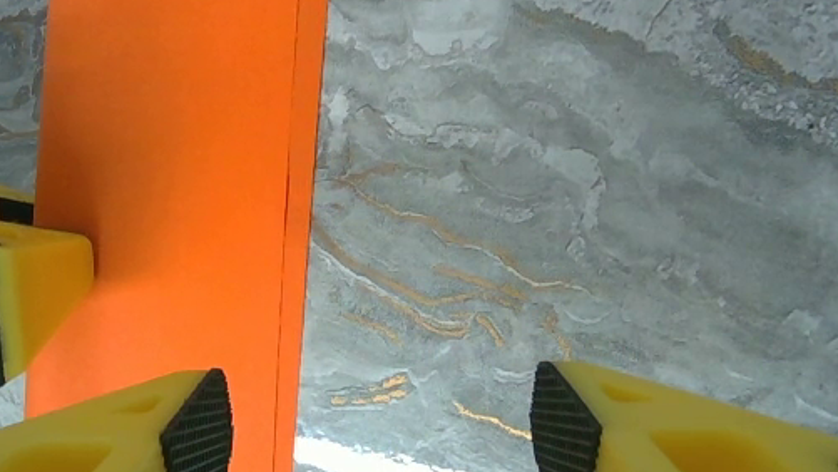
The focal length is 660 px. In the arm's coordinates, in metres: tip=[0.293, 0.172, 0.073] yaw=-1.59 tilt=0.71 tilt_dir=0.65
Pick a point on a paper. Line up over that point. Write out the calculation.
Paper: at (171, 133)
Spot straight below the gripper: (506, 328)
Gap right in the picture ≈ -0.094 m
Gap up in the picture ≈ 0.049 m
Picture right, in the arm's axes = (cos(yaw), sin(yaw)) = (cos(-1.59), sin(-1.59)) = (-0.019, -1.000)
Picture up, in the arm's axes = (-sin(yaw), cos(yaw)) = (1.000, -0.019)
Move = gap right × picture right + gap up × picture up = -0.094 × (-0.019, -1.000) + 0.049 × (1.000, -0.019) = (0.051, 0.093) m
Target = tip + move = (0.293, 0.172) + (0.051, 0.093) = (0.344, 0.265) m
Length of the move = √(0.051² + 0.093²) = 0.106 m
Lined up to begin with (within 0.02 m)? 0.106 ≥ 0.02, so no
